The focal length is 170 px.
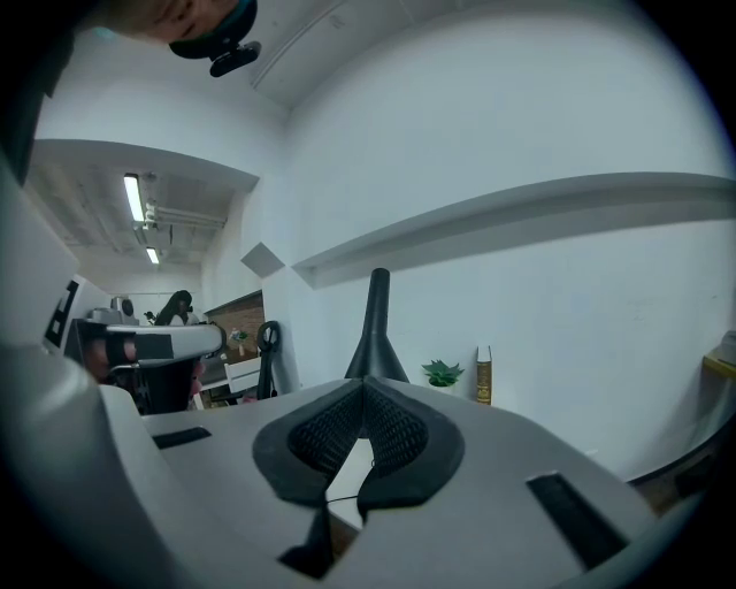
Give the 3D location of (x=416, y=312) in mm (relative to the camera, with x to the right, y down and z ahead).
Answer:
(209, 86, 717)

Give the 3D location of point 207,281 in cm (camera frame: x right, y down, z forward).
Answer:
(-375.9, -25.2, 323.5)

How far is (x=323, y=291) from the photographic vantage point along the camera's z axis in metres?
1.037

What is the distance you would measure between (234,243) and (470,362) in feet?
8.770

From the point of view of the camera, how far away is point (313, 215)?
861 mm

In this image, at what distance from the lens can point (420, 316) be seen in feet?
2.327

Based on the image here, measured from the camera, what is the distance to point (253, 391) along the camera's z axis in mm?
1215

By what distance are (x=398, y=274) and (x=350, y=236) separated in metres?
0.268

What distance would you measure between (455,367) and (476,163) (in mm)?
736

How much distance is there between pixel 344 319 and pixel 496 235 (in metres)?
0.807

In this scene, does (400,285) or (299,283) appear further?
(299,283)

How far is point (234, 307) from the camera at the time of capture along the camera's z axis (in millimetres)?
2252

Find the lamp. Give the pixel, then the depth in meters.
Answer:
(376, 327), 0.302 meters

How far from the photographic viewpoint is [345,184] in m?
0.731

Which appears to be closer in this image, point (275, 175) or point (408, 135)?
point (408, 135)

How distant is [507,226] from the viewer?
505mm

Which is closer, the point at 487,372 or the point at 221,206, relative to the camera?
the point at 487,372

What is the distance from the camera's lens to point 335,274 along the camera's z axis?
98.1cm
